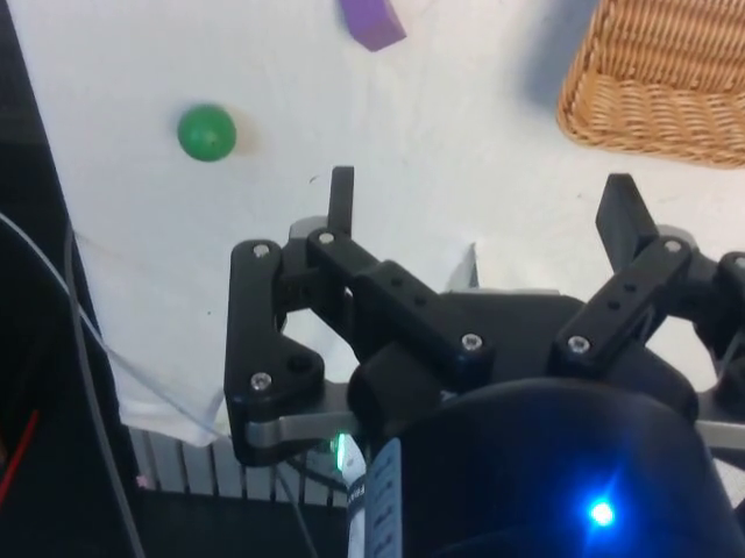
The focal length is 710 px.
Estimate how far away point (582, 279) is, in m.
0.665
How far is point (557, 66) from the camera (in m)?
0.522
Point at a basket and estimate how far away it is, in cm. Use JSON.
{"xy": [665, 81], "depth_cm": 51.5}
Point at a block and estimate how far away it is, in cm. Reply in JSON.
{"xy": [373, 22], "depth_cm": 47.2}
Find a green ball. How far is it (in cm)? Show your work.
Pixel: (205, 131)
Opposite edges: (177, 133), (236, 133)
Size in the image = 236 - 177 = 59 px
True size: about 4.4 cm
Depth = focal length * true size / size in the image = 710 * 4.4 / 59 = 52.9 cm
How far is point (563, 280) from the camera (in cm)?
66.8
